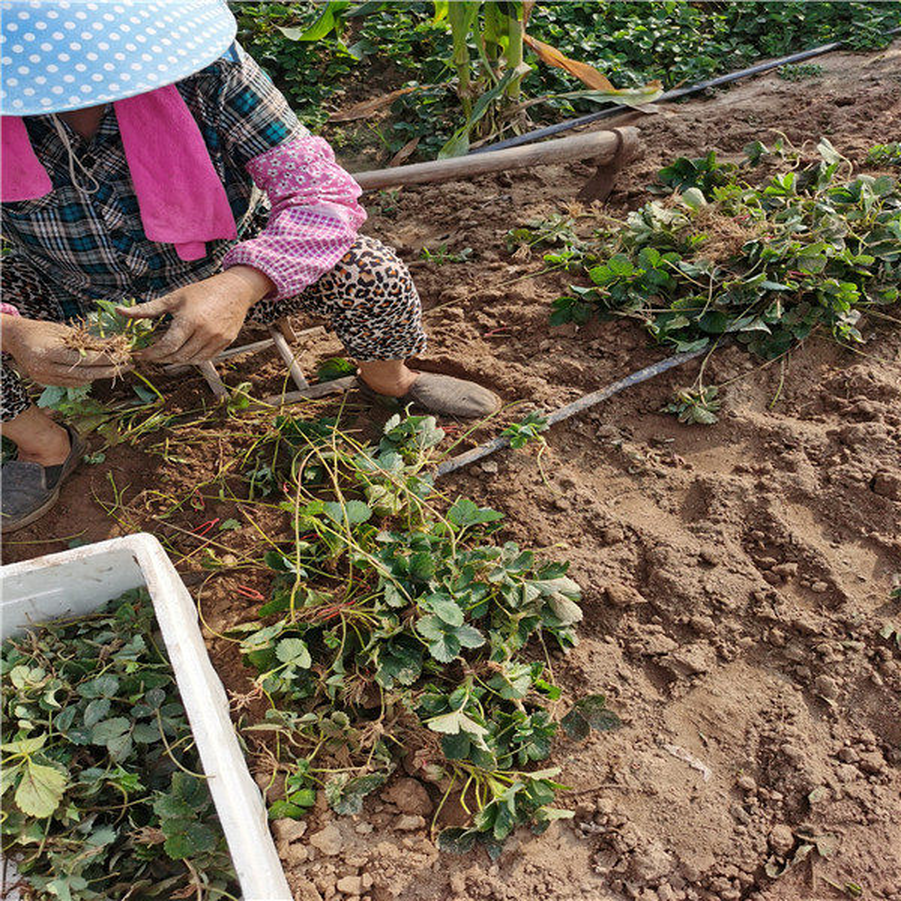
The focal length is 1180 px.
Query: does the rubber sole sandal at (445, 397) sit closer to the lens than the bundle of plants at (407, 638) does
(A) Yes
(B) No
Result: B
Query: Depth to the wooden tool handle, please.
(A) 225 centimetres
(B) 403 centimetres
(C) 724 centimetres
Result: A
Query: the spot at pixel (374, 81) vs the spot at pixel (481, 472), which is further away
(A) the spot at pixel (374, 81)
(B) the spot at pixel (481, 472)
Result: A
